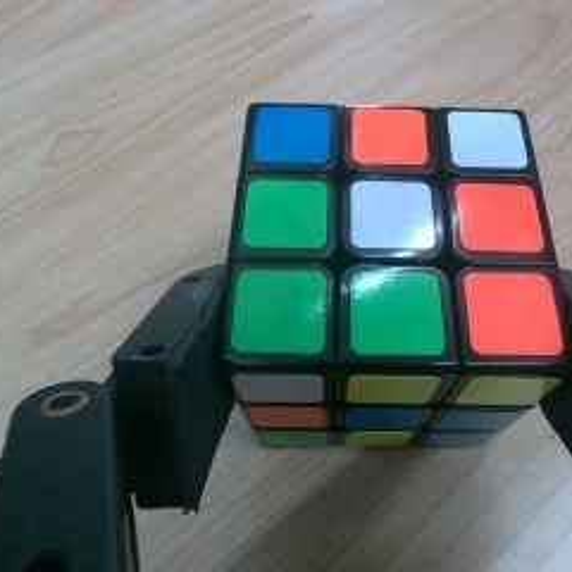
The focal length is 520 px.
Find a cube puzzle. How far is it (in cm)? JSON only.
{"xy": [394, 342], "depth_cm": 7.4}
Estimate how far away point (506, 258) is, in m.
0.080
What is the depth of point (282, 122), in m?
0.089
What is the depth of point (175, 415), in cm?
6.9
